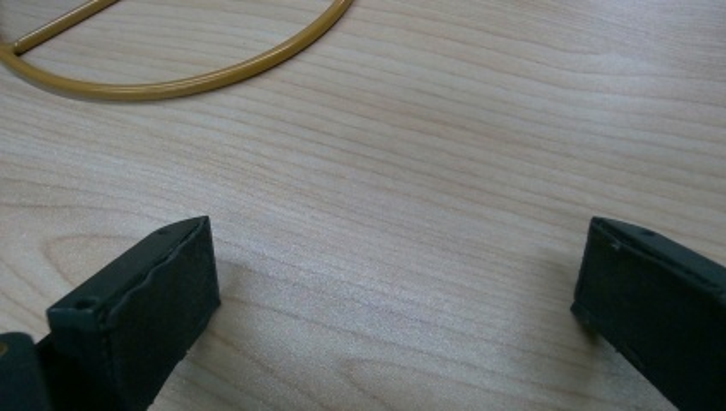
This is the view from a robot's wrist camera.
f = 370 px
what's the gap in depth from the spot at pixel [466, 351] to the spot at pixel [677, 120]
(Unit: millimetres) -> 32
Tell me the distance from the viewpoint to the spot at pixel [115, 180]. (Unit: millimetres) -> 139
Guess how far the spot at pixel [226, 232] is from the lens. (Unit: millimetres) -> 128
